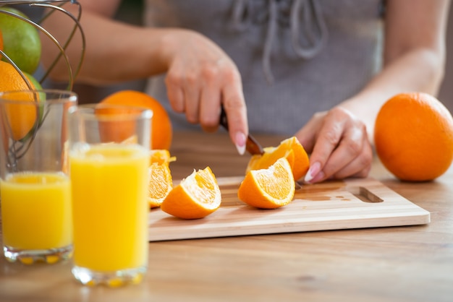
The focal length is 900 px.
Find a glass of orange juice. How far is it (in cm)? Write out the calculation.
Position in the image: (110, 193)
Endpoints: (110, 105), (110, 285)
Span in pixels = 285 − 105 = 180 px
Real span ≈ 13.8 cm
Distance = focal length × real span ÷ span in pixels = 900 × 13.8 ÷ 180 = 69.0 cm
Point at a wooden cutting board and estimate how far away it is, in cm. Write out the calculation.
Position in the image: (296, 214)
Endpoints: (148, 227), (428, 212)
Span in pixels = √((428 − 148)² + (227 − 212)²) = 280 px
Real span ≈ 26.2 cm
Distance = focal length × real span ÷ span in pixels = 900 × 26.2 ÷ 280 = 84.2 cm
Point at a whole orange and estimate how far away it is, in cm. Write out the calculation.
Position in the image: (158, 115)
Endpoints: (121, 90), (171, 138)
Span in pixels = √((171 − 121)² + (138 − 90)²) = 69 px
Real span ≈ 7.9 cm
Distance = focal length × real span ÷ span in pixels = 900 × 7.9 ÷ 69 = 103.0 cm
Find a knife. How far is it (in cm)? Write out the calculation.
Position in the image: (250, 139)
Endpoints: (220, 113), (261, 154)
Span in pixels = √((261 − 220)² + (154 − 113)²) = 58 px
Real span ≈ 6.5 cm
Distance = focal length × real span ÷ span in pixels = 900 × 6.5 ÷ 58 = 100.9 cm
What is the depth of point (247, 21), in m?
1.296
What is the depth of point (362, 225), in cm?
83.0
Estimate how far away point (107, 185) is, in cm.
68.2
